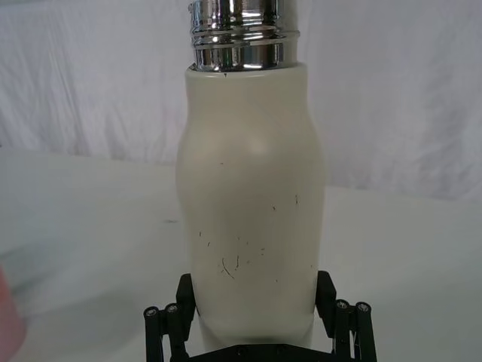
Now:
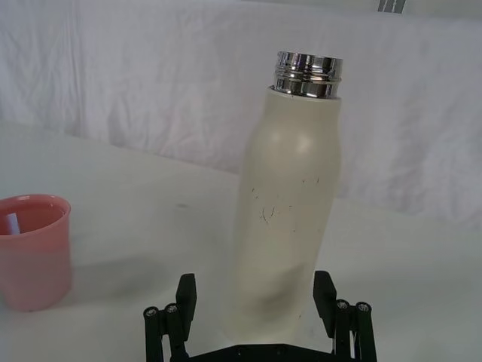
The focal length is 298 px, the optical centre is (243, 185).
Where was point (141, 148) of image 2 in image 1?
[141, 158]
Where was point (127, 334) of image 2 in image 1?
out of view
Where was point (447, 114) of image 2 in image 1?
out of view
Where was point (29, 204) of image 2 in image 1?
out of view
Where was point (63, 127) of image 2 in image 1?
[66, 146]
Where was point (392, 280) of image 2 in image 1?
[428, 298]
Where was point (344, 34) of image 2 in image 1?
out of view
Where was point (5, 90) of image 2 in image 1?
[9, 117]
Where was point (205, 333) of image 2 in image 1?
out of view
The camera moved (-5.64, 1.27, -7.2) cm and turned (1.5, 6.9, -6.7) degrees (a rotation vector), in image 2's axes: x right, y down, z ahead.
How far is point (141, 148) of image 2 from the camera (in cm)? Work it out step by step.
Same point in image 1: (141, 158)
Lens distortion: small
Corrected for the turn = (141, 158) rotated by (-1.5, -6.9, 6.7) degrees = (103, 150)
Parallax in x = 103 - 141 = -38 px
Pixels from centre = 103 - 243 = -140 px
Depth = (focal length × move right - pixels from centre × move ahead) / parallax = (298 × (-5.64) - (-140) × (-7.2)) / (-38) = (-1680.72 - 1008) / (-38) = -2688.72 / (-38) = 70.8 cm
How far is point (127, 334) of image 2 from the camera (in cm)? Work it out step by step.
Same point in image 1: out of view, so can't triangulate
Depth ≈ 24.5 cm
